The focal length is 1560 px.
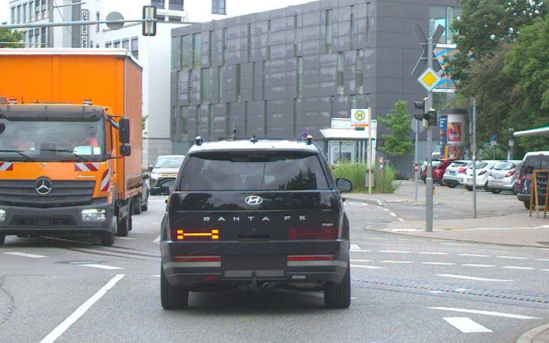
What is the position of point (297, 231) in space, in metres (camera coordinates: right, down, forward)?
(0.21, 0.55, 14.35)

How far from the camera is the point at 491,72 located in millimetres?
79435

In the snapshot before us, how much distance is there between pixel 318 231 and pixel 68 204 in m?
13.6

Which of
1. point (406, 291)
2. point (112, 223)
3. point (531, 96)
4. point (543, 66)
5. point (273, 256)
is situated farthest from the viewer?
point (531, 96)

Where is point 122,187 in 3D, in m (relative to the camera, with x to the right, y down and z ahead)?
(-2.67, 0.29, 27.50)

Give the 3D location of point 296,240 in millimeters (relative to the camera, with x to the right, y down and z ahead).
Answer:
(199, 636, 14387)

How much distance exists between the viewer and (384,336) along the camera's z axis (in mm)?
13003

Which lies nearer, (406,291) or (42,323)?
(42,323)

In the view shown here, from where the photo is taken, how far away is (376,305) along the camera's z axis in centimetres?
1638

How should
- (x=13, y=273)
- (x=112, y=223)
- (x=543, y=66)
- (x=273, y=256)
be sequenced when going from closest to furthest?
(x=273, y=256) → (x=13, y=273) → (x=112, y=223) → (x=543, y=66)

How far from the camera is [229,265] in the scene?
1411 centimetres

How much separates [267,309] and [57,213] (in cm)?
1210

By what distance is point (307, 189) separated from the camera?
1437 centimetres

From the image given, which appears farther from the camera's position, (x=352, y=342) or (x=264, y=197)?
(x=264, y=197)

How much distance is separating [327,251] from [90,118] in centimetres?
1399

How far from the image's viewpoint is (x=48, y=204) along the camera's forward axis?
27504 millimetres

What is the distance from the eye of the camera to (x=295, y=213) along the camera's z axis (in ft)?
47.0

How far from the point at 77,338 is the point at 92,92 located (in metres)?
16.3

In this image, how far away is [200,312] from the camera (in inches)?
614

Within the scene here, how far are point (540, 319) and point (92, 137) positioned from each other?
50.0ft

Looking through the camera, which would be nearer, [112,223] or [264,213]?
[264,213]

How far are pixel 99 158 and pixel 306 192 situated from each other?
13.7 meters

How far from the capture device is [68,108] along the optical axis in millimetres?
27922
